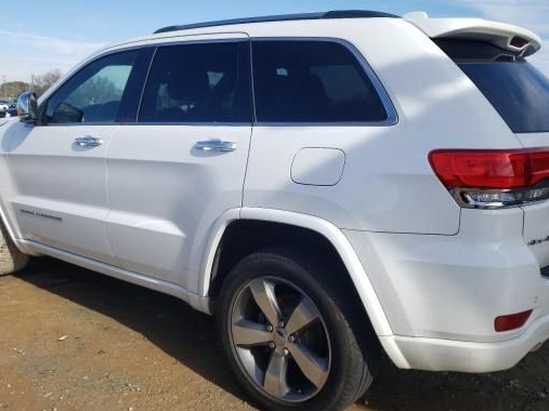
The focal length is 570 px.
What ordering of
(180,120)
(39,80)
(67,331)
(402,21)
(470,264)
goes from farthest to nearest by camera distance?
(39,80) → (67,331) → (180,120) → (402,21) → (470,264)

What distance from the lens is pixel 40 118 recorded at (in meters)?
4.10

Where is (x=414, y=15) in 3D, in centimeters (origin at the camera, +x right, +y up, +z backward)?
(63, 86, -262)

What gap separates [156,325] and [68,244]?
31.9 inches

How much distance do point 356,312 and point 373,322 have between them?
134mm

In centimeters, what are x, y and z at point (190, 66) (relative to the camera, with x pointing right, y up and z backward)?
(-49, 81, -335)

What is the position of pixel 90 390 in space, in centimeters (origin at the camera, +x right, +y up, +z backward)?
(-99, -100, -307)

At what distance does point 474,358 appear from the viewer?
7.46ft

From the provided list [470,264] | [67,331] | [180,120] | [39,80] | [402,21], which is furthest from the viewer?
[39,80]

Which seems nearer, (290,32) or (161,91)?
(290,32)

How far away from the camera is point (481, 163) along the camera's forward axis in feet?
7.12

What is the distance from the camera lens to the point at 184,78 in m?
3.36

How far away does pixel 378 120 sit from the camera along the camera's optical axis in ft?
7.96

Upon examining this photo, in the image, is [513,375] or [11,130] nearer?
[513,375]

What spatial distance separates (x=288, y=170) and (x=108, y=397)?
1558 millimetres

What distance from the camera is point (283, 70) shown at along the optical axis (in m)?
2.89

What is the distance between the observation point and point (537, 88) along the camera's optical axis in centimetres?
272

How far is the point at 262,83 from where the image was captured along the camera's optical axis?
9.66ft

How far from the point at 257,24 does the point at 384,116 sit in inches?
41.0

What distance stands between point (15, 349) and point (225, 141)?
6.34 feet

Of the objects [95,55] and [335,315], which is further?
[95,55]

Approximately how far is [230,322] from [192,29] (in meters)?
1.73

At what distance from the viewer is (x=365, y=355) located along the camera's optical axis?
2.52m
